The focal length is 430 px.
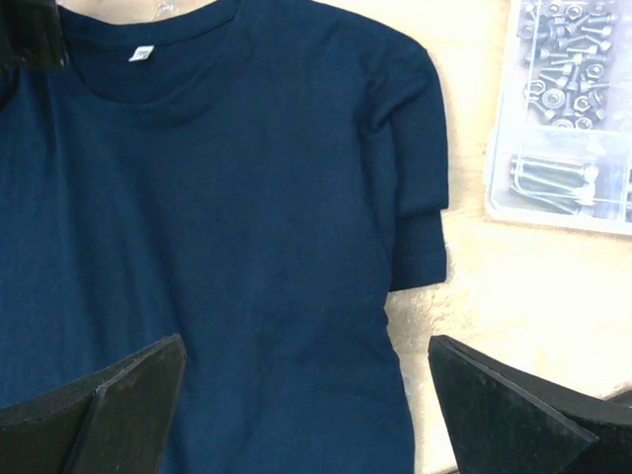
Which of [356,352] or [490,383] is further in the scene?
[356,352]

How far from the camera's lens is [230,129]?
32.3cm

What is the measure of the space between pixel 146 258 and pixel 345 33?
22.3cm

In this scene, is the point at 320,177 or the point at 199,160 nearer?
the point at 320,177

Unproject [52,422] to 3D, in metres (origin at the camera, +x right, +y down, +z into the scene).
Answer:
(-0.044, 0.031, 0.070)

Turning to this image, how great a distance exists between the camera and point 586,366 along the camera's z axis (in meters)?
0.247

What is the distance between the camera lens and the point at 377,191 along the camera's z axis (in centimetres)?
28.3

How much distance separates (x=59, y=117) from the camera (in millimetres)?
361

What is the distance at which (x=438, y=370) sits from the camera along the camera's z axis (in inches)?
5.26

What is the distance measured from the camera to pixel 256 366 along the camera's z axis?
0.959ft

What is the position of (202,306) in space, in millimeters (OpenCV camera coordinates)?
(-82, 50, 308)

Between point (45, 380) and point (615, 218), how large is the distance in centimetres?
41.2

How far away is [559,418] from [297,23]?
319mm

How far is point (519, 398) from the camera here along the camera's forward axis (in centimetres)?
8.4

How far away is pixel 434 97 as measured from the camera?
28.8cm

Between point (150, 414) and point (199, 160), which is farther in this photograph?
point (199, 160)

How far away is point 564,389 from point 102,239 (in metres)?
0.333

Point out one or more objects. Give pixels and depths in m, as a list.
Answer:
- small white label [142,52]: 0.350 m
- T-shirt [184,197]: 0.324 m
